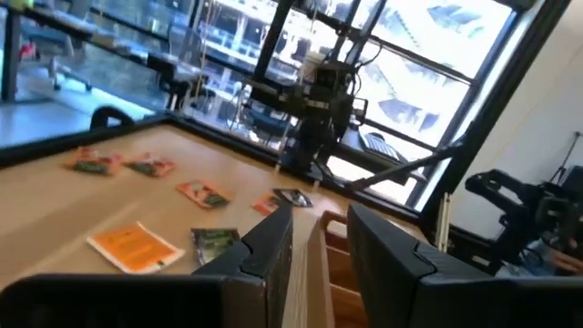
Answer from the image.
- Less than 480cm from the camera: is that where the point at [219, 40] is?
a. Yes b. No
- a
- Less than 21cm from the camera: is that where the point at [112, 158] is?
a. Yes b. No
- b
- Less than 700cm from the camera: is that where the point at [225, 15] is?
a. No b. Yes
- b
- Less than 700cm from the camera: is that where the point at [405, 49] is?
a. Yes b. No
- a
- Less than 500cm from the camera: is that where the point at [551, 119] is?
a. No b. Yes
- b
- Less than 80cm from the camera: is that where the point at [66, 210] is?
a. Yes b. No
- a
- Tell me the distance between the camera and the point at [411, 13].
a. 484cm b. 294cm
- b
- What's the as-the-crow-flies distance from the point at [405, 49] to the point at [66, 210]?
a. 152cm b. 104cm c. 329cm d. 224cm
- c
